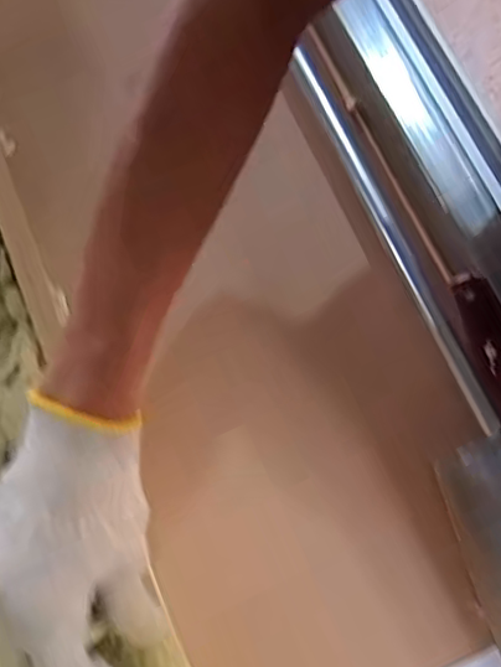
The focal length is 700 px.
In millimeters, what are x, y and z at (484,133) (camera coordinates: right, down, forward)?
(179, -154, 527)

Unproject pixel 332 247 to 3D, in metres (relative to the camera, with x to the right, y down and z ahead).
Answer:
(0.067, -0.070, 0.565)

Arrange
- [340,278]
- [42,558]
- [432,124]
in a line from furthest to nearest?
[340,278] > [432,124] > [42,558]

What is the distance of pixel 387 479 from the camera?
1.846 ft

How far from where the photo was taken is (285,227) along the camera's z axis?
0.552m

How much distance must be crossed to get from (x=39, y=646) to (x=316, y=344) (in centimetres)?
30.4

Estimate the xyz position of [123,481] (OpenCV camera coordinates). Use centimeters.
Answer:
(-6.7, 7.7, 37.5)

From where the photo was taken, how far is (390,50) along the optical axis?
491 mm

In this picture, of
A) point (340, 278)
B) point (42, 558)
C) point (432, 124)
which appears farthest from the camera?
point (340, 278)

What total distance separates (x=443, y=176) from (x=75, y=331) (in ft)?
1.042

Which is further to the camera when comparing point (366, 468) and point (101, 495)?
point (366, 468)

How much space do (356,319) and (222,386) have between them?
0.123 m

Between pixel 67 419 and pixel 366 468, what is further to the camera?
pixel 366 468

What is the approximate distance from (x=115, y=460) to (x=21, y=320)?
7.71 inches

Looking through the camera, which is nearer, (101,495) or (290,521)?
(101,495)

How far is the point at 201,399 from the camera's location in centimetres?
54.9

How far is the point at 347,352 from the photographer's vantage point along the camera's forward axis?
57.3cm

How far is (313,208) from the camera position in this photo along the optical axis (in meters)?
0.554

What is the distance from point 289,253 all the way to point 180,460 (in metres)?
0.182

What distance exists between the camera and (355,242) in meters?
0.567

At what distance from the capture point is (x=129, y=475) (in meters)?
0.379

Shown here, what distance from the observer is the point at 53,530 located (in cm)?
35.0

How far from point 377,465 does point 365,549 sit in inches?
2.54
